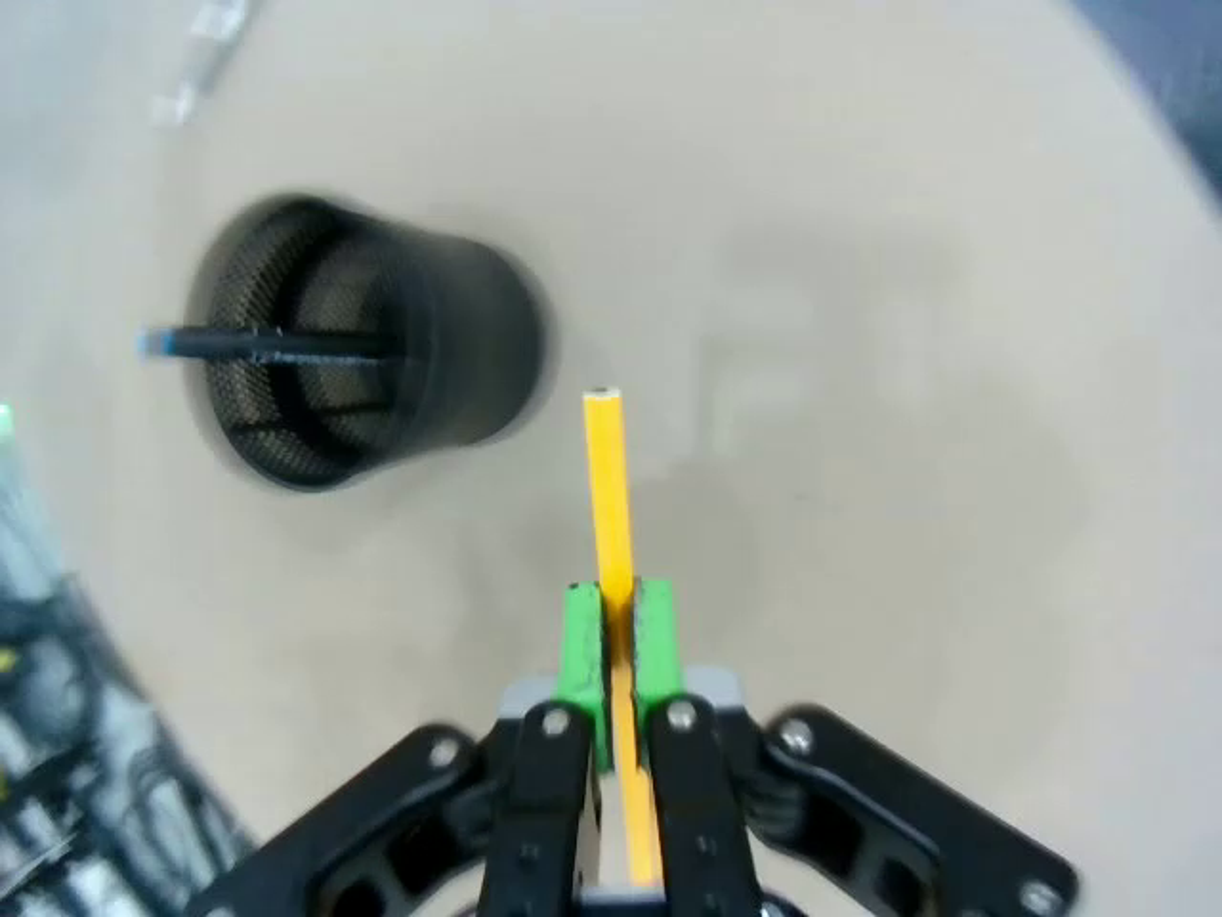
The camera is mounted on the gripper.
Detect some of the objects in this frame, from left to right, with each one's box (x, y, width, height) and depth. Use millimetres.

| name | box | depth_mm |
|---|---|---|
| black pen | [139, 327, 264, 38] | 176 |
| black mesh pen holder | [193, 197, 351, 294] | 162 |

